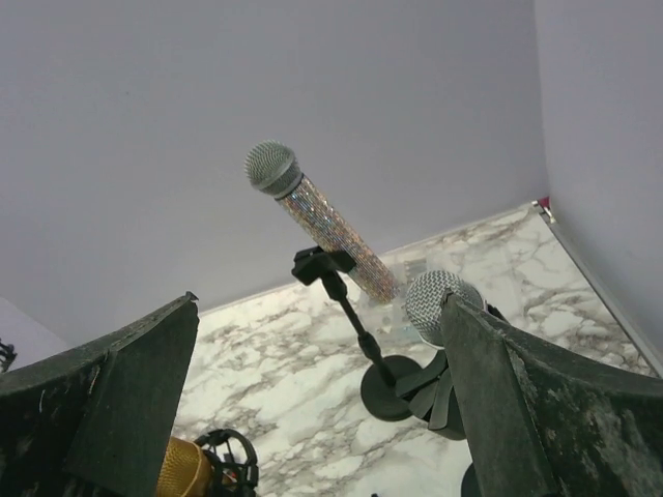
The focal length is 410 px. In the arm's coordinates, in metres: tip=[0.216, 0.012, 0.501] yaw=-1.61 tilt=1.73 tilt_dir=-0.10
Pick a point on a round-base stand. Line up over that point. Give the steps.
Round-base stand: pixel (357, 326)
Going straight down, the gripper lands: below the image
Error right in the image: about -0.083 m
Error up in the image: about 0.248 m
Image right, in the arm's axes = (cos(yaw), sin(yaw)) = (cos(-1.61), sin(-1.61)) = (-0.039, -0.999)
Image up, in the arm's axes = (-sin(yaw), cos(yaw)) = (0.999, -0.039)
Move = error right * image right + error up * image up = -0.083 * (-0.039, -0.999) + 0.248 * (0.999, -0.039) = (0.251, 0.073) m
Goal = tip + move = (0.216, 0.012) + (0.251, 0.073) = (0.467, 0.085) m
Distance to move = sqrt(0.251^2 + 0.073^2) = 0.261 m
Lined up already (within 0.02 m)? 0.261 >= 0.02, so no
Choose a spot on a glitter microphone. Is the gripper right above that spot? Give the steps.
Glitter microphone: pixel (326, 223)
Going straight down, the gripper lands: below the image
Error right in the image: about -0.050 m
Error up in the image: about 0.234 m
Image right, in the arm's axes = (cos(yaw), sin(yaw)) = (cos(-1.61), sin(-1.61)) = (-0.039, -0.999)
Image up, in the arm's axes = (-sin(yaw), cos(yaw)) = (0.999, -0.039)
Move = error right * image right + error up * image up = -0.050 * (-0.039, -0.999) + 0.234 * (0.999, -0.039) = (0.236, 0.041) m
Goal = tip + move = (0.216, 0.012) + (0.236, 0.041) = (0.452, 0.053) m
Distance to move = sqrt(0.236^2 + 0.041^2) = 0.240 m
Lined up (within 0.02 m)? 0.240 >= 0.02, so no
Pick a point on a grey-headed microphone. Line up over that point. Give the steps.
Grey-headed microphone: pixel (426, 297)
Going straight down, the gripper lands: below the image
Error right in the image: about 0.031 m
Error up in the image: about 0.072 m
Image right, in the arm's axes = (cos(yaw), sin(yaw)) = (cos(-1.61), sin(-1.61)) = (-0.039, -0.999)
Image up, in the arm's axes = (-sin(yaw), cos(yaw)) = (0.999, -0.039)
Move = error right * image right + error up * image up = 0.031 * (-0.039, -0.999) + 0.072 * (0.999, -0.039) = (0.071, -0.034) m
Goal = tip + move = (0.216, 0.012) + (0.071, -0.034) = (0.287, -0.022) m
Distance to move = sqrt(0.071^2 + (-0.034)^2) = 0.079 m
Lined up already (within 0.02 m)? 0.079 >= 0.02, so no
